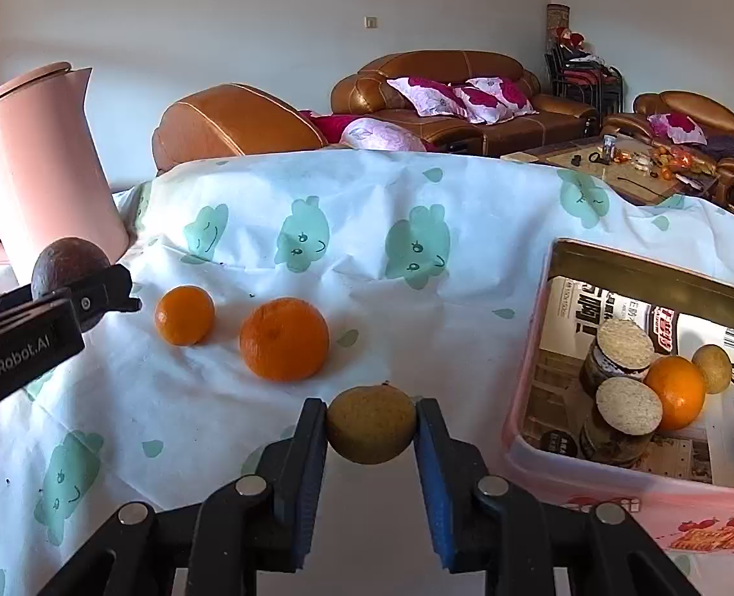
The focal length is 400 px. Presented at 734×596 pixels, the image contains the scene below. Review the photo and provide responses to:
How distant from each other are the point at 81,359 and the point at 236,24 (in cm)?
240.3

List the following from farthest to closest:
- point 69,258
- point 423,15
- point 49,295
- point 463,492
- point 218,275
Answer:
1. point 423,15
2. point 218,275
3. point 69,258
4. point 49,295
5. point 463,492

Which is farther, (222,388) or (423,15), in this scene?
(423,15)

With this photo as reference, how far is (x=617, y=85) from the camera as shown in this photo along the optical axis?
2.963 m

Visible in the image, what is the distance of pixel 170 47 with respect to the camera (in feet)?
5.544

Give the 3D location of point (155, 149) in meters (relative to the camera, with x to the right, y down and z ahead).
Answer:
(-1.030, -0.734, 1.636)

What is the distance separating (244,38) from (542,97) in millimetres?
2485

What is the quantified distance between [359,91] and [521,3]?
240.9 cm

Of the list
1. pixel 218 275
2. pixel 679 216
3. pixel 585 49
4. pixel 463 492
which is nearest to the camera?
pixel 463 492

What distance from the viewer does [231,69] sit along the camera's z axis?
1.977 metres

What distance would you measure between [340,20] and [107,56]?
59.75 inches

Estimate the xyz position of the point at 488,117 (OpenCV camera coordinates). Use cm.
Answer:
(77.3, -115.2, 224.8)

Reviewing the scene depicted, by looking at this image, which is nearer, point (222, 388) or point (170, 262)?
point (222, 388)

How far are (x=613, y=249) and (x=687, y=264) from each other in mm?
68

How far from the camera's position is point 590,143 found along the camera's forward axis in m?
1.735

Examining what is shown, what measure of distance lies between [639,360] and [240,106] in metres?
1.284

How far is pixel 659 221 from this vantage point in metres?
0.210

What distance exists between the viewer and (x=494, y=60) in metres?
2.799

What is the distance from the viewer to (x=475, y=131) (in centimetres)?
203.9

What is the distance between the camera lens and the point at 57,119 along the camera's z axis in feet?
0.798

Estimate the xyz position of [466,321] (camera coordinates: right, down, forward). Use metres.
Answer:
(0.060, 0.014, 0.231)

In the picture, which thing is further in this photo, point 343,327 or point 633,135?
point 633,135

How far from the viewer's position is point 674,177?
1.372m
